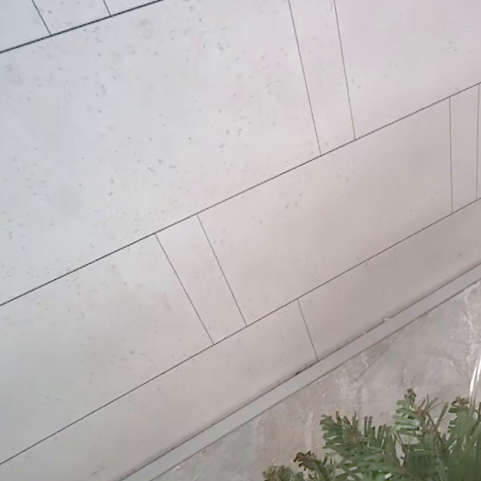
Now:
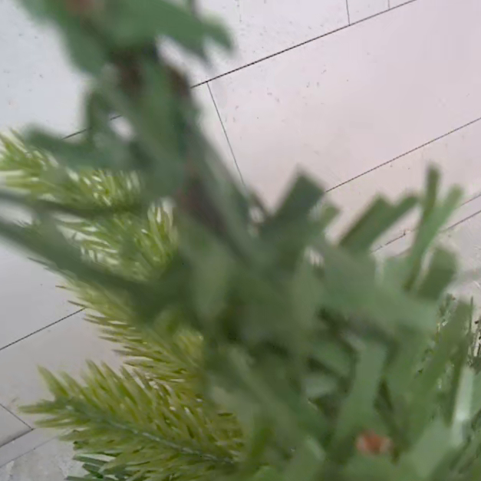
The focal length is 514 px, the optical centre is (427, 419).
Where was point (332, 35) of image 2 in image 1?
[306, 165]
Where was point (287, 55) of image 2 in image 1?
[266, 185]
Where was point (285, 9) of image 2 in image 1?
[263, 150]
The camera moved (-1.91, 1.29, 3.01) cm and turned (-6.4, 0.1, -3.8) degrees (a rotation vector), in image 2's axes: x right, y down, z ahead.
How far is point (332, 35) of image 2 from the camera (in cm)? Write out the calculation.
Same point in image 1: (306, 165)
Lens distortion: small, but non-square pixels can throw off triangulation
Depth by eye ≈ 39.9 cm
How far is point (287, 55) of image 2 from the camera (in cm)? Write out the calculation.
Same point in image 1: (266, 185)
Lens distortion: small, but non-square pixels can throw off triangulation
Depth by eye ≈ 39.3 cm
